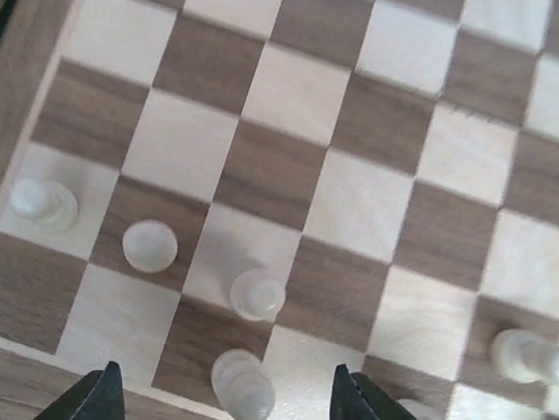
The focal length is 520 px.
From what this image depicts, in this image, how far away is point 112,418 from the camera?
84 millimetres

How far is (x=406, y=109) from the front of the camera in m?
0.179

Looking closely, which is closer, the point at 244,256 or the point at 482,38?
the point at 244,256

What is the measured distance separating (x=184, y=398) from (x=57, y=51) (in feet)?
0.385

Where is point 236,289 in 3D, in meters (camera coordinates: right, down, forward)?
(-0.013, 0.024, 0.157)

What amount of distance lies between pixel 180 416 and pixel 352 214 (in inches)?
3.27

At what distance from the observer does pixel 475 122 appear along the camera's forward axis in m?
0.182

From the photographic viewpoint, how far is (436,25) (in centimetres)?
18.5

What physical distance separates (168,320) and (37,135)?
2.83 inches

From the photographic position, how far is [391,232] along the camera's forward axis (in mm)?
172

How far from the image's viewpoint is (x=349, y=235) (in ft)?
0.555

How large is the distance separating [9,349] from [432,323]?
132mm

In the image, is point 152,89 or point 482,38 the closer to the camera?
point 152,89

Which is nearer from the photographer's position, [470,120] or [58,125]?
[58,125]

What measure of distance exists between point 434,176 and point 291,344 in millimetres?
73

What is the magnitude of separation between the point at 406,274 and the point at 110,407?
0.112 meters

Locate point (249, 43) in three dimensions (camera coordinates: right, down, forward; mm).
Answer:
(-10, -55, 173)

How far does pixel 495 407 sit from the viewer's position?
16.9 centimetres

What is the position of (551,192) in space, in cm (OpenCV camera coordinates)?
(9.1, -0.6, 18.3)

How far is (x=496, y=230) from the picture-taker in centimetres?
17.8

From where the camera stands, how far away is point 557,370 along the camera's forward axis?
0.146 meters
